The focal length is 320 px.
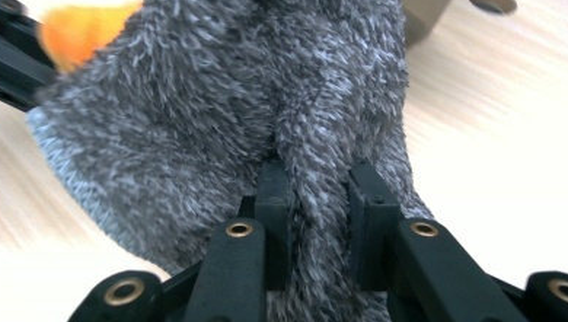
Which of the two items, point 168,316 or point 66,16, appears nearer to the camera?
point 168,316

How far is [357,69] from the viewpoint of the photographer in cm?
9.4

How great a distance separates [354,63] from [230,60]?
0.038 metres

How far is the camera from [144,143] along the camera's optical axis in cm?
9.3

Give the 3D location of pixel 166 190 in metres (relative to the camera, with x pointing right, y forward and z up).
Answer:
(-0.034, 0.091, -0.008)

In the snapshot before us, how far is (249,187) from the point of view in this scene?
101mm

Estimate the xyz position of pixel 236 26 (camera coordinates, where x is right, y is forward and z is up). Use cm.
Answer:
(-1.4, 9.3, 4.0)

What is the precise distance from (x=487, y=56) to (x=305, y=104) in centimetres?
27.0

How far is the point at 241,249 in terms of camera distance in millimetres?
64

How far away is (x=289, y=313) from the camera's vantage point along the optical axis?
80 millimetres

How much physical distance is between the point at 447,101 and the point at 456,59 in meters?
0.054

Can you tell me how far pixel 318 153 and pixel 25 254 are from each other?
0.190m

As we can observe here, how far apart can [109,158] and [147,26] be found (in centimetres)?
3.8

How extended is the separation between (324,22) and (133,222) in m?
0.081

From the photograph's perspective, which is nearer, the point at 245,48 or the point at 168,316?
the point at 168,316

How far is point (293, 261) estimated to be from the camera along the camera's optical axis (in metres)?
0.084

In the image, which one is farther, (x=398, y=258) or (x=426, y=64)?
(x=426, y=64)

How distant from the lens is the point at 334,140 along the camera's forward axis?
0.288ft

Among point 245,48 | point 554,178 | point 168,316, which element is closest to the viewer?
point 168,316

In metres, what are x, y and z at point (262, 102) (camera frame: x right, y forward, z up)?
(-0.006, 0.094, 0.017)

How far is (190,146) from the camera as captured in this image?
0.097m

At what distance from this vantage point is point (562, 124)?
0.243 meters

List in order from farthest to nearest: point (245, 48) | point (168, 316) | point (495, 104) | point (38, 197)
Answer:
1. point (495, 104)
2. point (38, 197)
3. point (245, 48)
4. point (168, 316)
